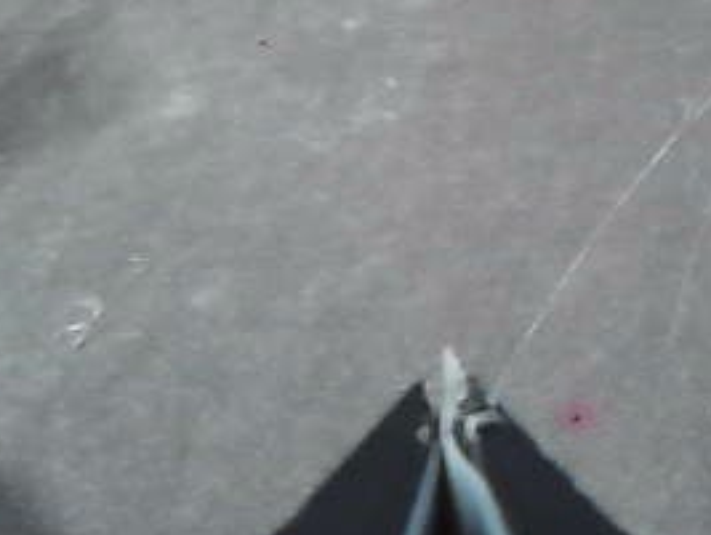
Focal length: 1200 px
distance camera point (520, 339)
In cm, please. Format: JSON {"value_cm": 33.3}
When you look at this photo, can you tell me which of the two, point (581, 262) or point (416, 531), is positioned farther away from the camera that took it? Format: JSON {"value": "point (581, 262)"}
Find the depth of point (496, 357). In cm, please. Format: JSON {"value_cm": 32.9}
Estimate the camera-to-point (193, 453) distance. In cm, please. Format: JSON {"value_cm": 32.2}
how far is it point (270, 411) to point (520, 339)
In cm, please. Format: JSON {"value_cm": 7.1}
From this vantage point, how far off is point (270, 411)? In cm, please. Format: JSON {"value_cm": 33.0}
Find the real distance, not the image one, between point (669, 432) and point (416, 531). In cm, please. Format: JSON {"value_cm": 20.5}
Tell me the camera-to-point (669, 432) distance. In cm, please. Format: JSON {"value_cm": 29.4}
